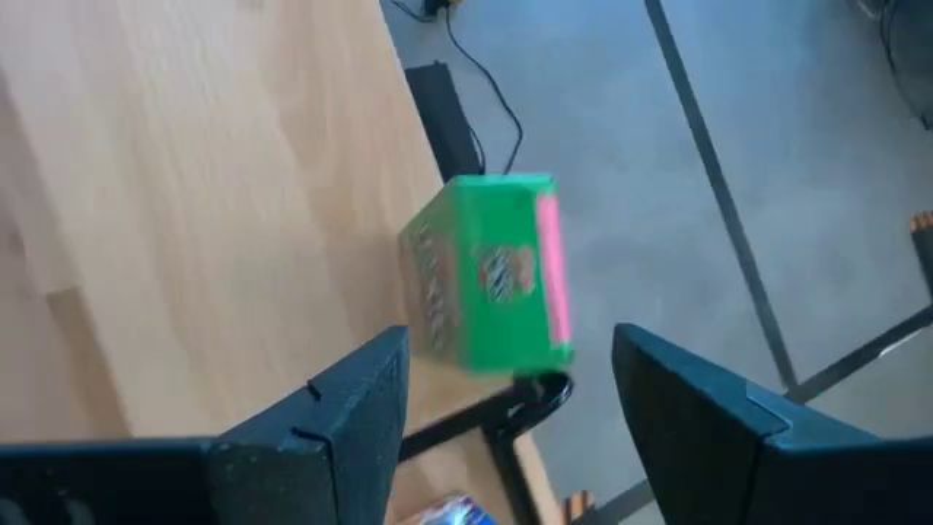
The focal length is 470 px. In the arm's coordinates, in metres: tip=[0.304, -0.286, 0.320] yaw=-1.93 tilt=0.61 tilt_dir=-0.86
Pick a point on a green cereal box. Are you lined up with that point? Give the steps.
Green cereal box: at (489, 274)
Where the gripper would land if lowered vertically: (396, 341)
Offset right in the image ≈ 0.012 m
Offset up in the image ≈ 0.024 m
Image right, in the arm's axes = (cos(yaw), sin(yaw)) = (cos(-1.93), sin(-1.93)) = (-0.352, -0.936)
Image up, in the arm's axes = (-sin(yaw), cos(yaw)) = (0.936, -0.352)
Move = offset right × image right + offset up × image up = 0.012 × (-0.352, -0.936) + 0.024 × (0.936, -0.352) = (0.018, -0.020) m
Target = tip + move = (0.304, -0.286) + (0.018, -0.020) = (0.322, -0.306) m
Length of the move = √(0.018² + (-0.020)²) = 0.027 m
Lined up (within 0.02 m)? 0.027 ≥ 0.02, so no
